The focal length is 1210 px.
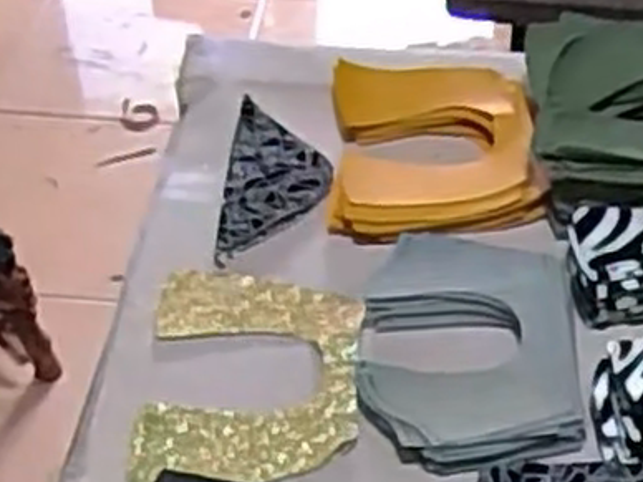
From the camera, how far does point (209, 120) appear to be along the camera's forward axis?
0.865m

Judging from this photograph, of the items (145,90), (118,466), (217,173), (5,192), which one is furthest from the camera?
(145,90)

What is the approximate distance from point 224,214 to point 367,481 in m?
0.225

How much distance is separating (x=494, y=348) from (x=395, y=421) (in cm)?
8.8

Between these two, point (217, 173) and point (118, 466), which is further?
point (217, 173)

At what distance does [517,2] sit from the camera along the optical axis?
98.0cm

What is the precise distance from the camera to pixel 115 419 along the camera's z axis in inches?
26.58

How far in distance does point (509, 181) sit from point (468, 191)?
28 millimetres

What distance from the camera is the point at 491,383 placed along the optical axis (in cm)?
66.7

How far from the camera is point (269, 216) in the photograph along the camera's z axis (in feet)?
2.588

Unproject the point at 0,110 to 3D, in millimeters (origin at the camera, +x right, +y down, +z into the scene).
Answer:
(-527, -216, 2023)

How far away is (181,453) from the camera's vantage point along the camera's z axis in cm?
65.7

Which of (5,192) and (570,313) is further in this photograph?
(5,192)

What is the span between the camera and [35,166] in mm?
1904

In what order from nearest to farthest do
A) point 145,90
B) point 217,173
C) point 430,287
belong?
point 430,287, point 217,173, point 145,90

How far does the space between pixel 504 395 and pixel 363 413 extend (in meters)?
0.078

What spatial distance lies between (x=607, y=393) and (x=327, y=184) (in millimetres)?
238

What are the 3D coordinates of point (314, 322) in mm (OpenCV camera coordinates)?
(-4, 48, 722)

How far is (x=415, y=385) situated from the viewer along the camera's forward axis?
26.29 inches

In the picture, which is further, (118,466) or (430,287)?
(430,287)

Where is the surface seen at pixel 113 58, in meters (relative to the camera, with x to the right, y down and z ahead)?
(-0.356, -0.313, 2.093)

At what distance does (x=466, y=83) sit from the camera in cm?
84.5

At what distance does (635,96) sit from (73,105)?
4.640 ft
